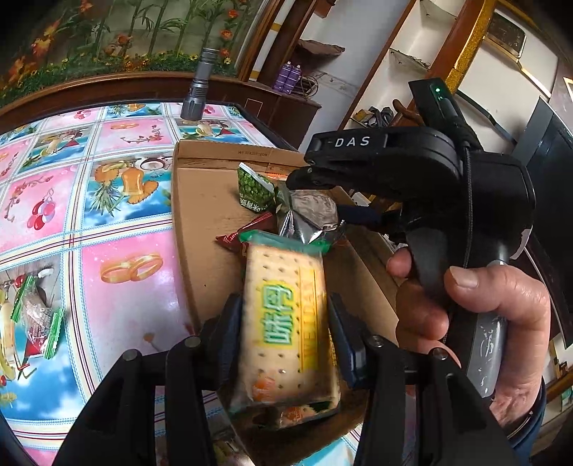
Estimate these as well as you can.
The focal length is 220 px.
I'm checking: the point at (x=221, y=264) further than 4.3 inches from the camera?
Yes

How far back from the lens is the cardboard box at (x=201, y=222) in inches? Reply in plain English.
The camera depth at the cardboard box at (x=201, y=222) is 7.7 inches.

Range to the grey flashlight at (x=197, y=90) in inches? Reply in plain English.
The depth of the grey flashlight at (x=197, y=90) is 12.5 inches.

